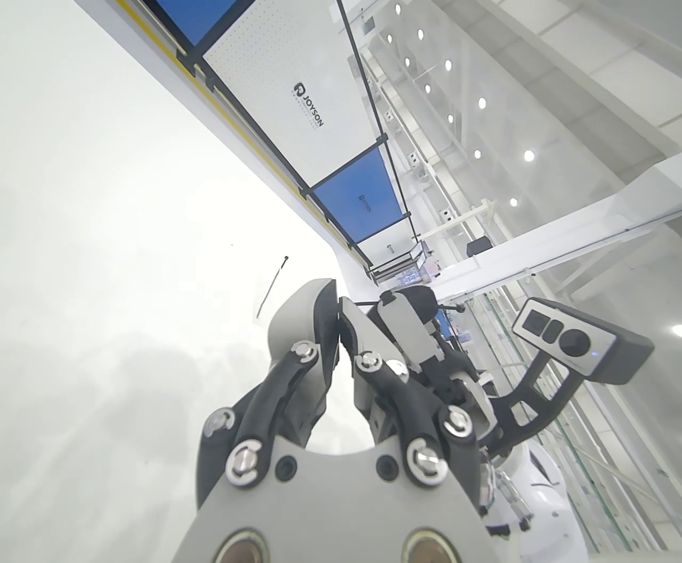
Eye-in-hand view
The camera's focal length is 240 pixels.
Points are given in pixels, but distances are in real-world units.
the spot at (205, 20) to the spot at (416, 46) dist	5.21m
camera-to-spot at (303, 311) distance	0.10m
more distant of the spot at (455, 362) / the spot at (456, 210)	the spot at (456, 210)
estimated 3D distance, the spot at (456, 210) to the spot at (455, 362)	5.21m
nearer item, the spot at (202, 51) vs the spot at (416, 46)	the spot at (202, 51)
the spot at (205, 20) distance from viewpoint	1.25m
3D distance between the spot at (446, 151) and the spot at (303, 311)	5.86m
